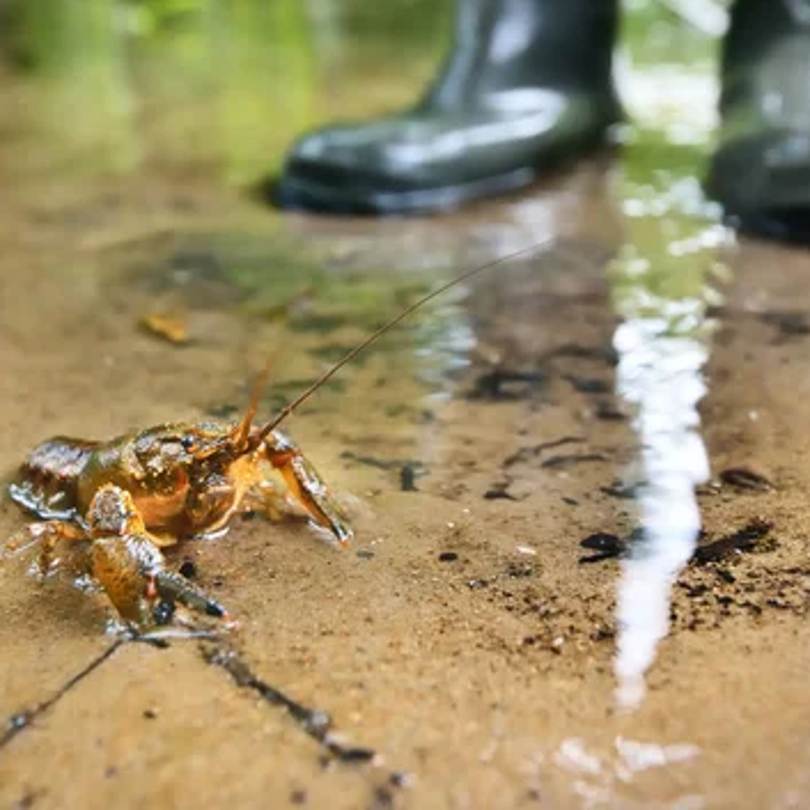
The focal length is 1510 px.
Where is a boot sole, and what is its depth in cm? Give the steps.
Pixel: (416, 196)
Edges: (274, 200), (609, 141)
Apparent size = sqrt((609 - 274)^2 + (200 - 141)^2) = 340 px
Actual size: about 25.0 cm
Distance = focal length * actual size / apparent size = 1510 * 25.0 / 340 = 111.0 cm
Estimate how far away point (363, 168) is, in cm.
108.7
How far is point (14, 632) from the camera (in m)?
0.59
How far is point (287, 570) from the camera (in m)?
0.63
